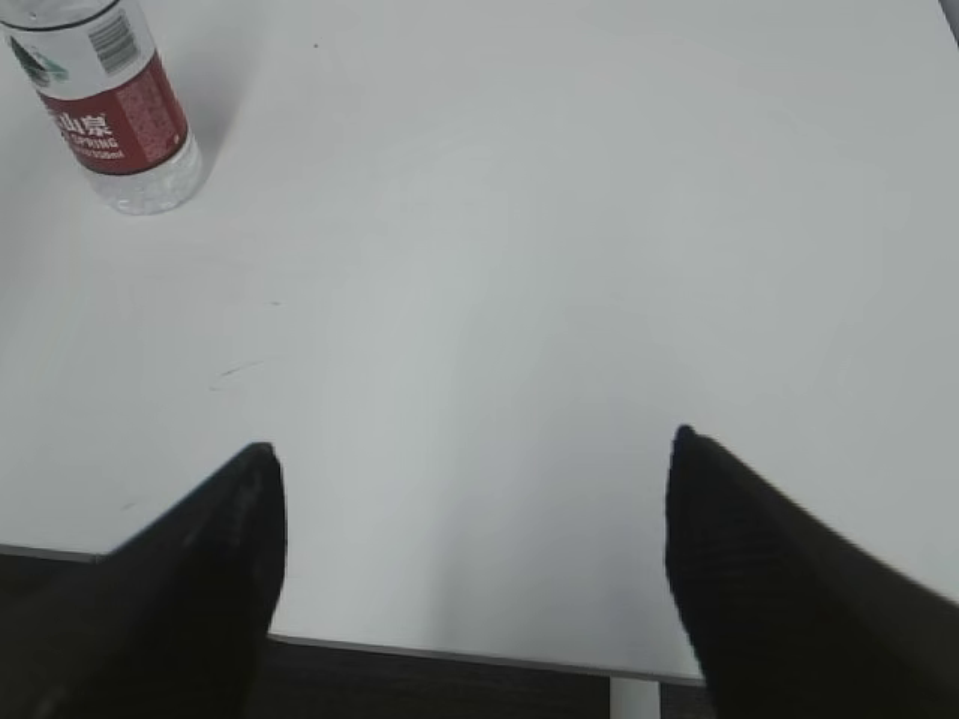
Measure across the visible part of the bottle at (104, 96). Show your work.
Actual span ≈ 5.9 cm
Opposite edges: (52, 119), (165, 71)
Span in pixels = √((165 - 52)² + (119 - 71)²) = 123 px
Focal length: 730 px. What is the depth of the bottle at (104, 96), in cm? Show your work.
Depth = focal length · actual span / span in pixels = 730 · 5.9 / 123 = 35.0 cm
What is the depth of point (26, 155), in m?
0.45
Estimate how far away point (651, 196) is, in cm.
44.2
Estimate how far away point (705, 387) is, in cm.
37.3
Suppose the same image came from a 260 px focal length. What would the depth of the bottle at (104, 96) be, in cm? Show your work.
Depth = focal length · actual span / span in pixels = 260 · 5.9 / 123 = 12.5 cm
